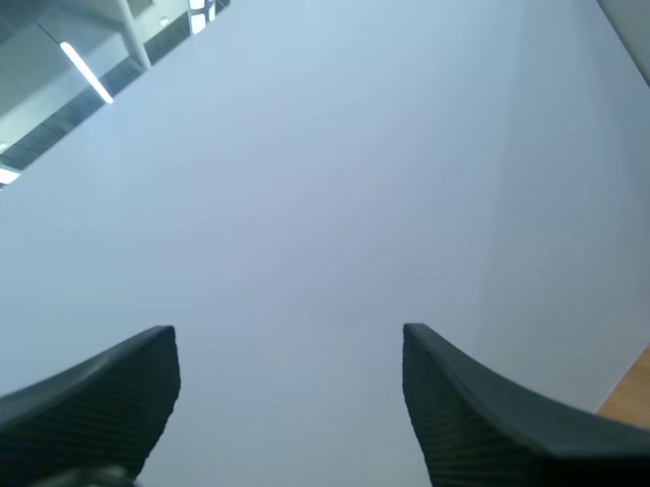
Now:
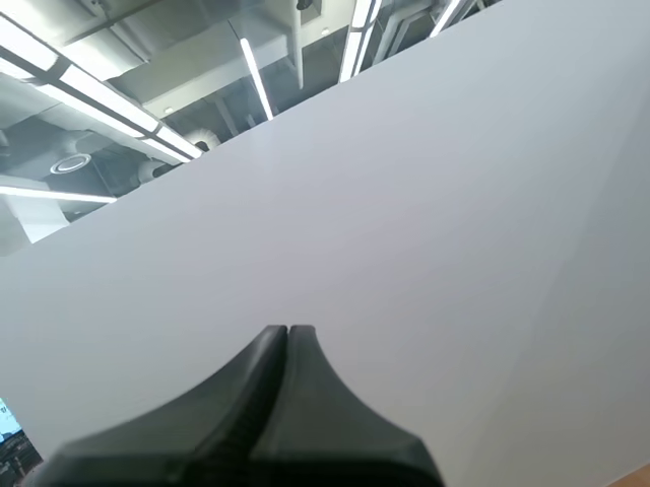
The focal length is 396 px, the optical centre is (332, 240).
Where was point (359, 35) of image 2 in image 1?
[201, 16]
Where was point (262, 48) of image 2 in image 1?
[95, 52]
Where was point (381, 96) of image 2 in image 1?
[232, 58]
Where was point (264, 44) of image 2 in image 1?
[96, 47]
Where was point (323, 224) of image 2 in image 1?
[206, 246]
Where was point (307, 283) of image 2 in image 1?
[209, 329]
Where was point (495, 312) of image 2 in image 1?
[442, 286]
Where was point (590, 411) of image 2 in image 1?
[559, 353]
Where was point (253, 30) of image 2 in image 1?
[79, 34]
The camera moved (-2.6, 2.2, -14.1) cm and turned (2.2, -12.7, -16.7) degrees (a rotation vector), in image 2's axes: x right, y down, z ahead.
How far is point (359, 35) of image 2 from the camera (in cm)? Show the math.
In image 1: (201, 16)
Lens distortion: small
Without the rotation = (201, 16) rotated by (-2.2, 12.7, 16.7) degrees = (357, 27)
Disparity in y = 27 - 35 = -8 px, too small to triangulate
Estimated depth ≈ 312.3 cm
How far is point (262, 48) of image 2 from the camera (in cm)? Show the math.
In image 1: (95, 52)
Lens distortion: small
Without the rotation = (95, 52) rotated by (-2.2, 12.7, 16.7) degrees = (257, 43)
Disparity in x = 257 - 262 = -5 px, too small to triangulate
Estimated depth ≈ 351.3 cm
